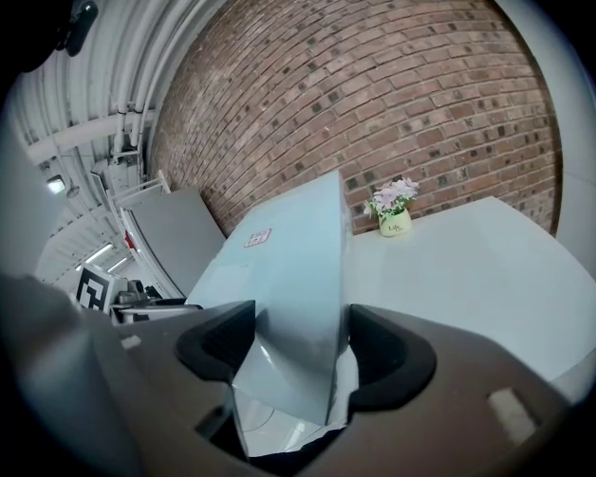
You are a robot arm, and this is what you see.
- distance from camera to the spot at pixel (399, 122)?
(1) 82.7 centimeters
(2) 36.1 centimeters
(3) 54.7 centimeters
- 2
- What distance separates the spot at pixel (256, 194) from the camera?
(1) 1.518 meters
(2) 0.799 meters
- 2
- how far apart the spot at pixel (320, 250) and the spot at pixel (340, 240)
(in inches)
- 0.7 inches
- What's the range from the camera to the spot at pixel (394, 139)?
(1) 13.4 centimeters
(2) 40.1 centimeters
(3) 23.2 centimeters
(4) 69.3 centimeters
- 2
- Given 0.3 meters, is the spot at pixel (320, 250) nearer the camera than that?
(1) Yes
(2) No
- 1
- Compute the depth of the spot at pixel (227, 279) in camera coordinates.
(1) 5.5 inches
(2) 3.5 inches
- 1
